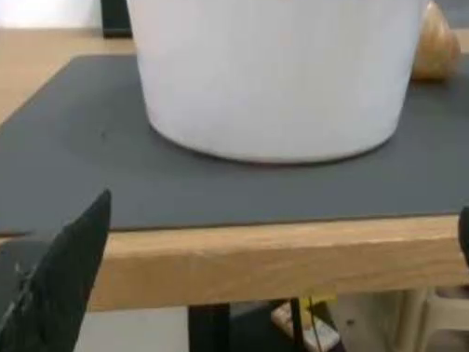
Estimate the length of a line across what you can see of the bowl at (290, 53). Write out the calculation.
True size ≈ 18.5 cm
Edges: (135, 47), (413, 59)
Size in the image = sqrt((413 - 135)^2 + (59 - 47)^2) = 278 px
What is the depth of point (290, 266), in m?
0.240
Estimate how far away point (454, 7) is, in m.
3.062
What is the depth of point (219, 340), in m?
1.278
